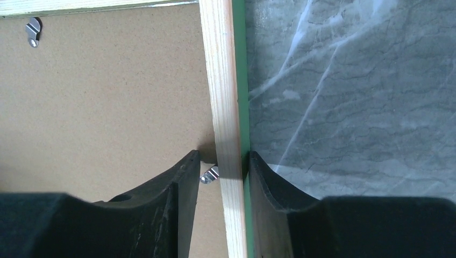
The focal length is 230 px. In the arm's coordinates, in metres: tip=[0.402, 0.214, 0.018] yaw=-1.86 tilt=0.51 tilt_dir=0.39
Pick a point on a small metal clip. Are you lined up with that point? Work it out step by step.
Small metal clip: pixel (34, 26)
Going straight down, the gripper lands at: (223, 157)
Error right in the picture ≈ -0.140 m
Error up in the picture ≈ 0.074 m
Picture right, in the arm's axes = (cos(yaw), sin(yaw)) = (cos(-1.86), sin(-1.86)) = (-0.285, -0.958)
Picture up, in the arm's axes = (-sin(yaw), cos(yaw)) = (0.958, -0.285)
Move = error right × picture right + error up × picture up = -0.140 × (-0.285, -0.958) + 0.074 × (0.958, -0.285) = (0.111, 0.113) m
New position = tip + move = (0.402, 0.214) + (0.111, 0.113) = (0.513, 0.327) m
Length of the move = √(0.111² + 0.113²) = 0.158 m
Lined up (within 0.02 m)? 0.158 ≥ 0.02, so no
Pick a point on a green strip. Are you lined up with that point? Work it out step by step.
Green strip: pixel (241, 35)
Going straight down, the gripper lands at: (223, 157)
Error right in the picture ≈ 0.011 m
Error up in the picture ≈ 0.073 m
Picture right, in the arm's axes = (cos(yaw), sin(yaw)) = (cos(-1.86), sin(-1.86)) = (-0.285, -0.958)
Picture up, in the arm's axes = (-sin(yaw), cos(yaw)) = (0.958, -0.285)
Move = error right × picture right + error up × picture up = 0.011 × (-0.285, -0.958) + 0.073 × (0.958, -0.285) = (0.067, -0.031) m
New position = tip + move = (0.402, 0.214) + (0.067, -0.031) = (0.469, 0.183) m
Length of the move = √(0.067² + (-0.031)²) = 0.074 m
Lined up (within 0.02 m)? 0.074 ≥ 0.02, so no
